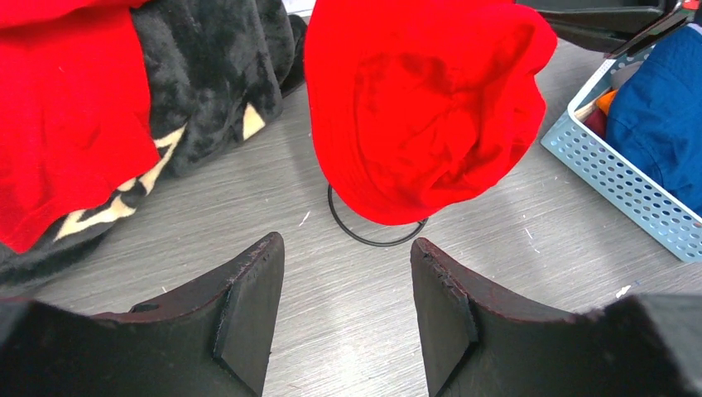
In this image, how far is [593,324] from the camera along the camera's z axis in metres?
0.041

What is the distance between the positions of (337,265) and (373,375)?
5.31 inches

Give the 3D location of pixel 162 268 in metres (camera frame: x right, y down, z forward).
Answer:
(-0.227, 0.081, 0.429)

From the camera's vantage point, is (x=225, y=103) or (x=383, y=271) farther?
(x=383, y=271)

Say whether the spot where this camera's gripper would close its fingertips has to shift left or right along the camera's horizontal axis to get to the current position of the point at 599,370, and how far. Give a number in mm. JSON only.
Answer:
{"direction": "right", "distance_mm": 31}

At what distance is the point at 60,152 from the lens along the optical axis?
27.1 cm

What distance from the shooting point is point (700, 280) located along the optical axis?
0.507 meters

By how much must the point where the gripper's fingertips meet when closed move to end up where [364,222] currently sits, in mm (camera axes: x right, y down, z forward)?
(21, 11, 327)

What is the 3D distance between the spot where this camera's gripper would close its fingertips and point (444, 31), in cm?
13.8

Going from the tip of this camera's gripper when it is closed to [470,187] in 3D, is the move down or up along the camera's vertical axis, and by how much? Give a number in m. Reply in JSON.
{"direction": "up", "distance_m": 0.027}

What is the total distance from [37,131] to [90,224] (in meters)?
0.122

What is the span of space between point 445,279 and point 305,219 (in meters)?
0.384

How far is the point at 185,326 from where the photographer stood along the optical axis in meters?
0.061

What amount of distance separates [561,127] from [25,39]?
22.64 inches

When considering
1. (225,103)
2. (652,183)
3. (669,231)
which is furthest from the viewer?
(669,231)

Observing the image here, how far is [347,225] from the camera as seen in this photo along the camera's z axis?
47.3cm

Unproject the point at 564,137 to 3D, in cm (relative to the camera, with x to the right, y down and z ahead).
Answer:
(30.4, -9.0, 50.3)

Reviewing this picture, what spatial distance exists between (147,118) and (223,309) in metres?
0.296

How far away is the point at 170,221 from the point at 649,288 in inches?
25.70

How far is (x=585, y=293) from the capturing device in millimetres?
481

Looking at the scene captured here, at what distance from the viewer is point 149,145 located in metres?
0.326

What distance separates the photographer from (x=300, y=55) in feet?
1.725

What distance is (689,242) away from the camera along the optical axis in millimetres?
479

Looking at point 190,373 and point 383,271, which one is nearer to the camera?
point 190,373

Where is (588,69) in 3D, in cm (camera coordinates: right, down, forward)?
(40.8, -22.5, 60.8)

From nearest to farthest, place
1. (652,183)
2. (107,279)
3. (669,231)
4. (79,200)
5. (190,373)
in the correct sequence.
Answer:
(190,373), (79,200), (107,279), (652,183), (669,231)

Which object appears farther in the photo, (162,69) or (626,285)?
(626,285)
